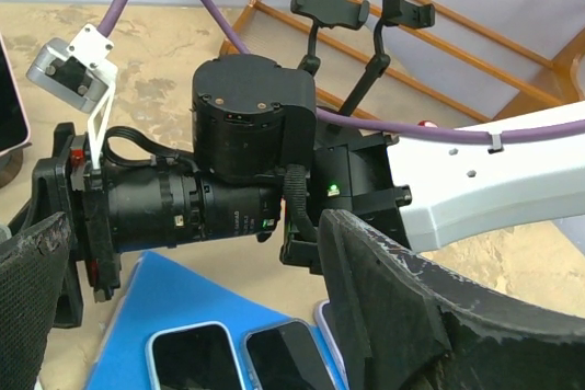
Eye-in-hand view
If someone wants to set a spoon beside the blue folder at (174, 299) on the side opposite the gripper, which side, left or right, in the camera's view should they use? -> left
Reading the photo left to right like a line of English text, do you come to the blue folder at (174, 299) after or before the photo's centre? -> before
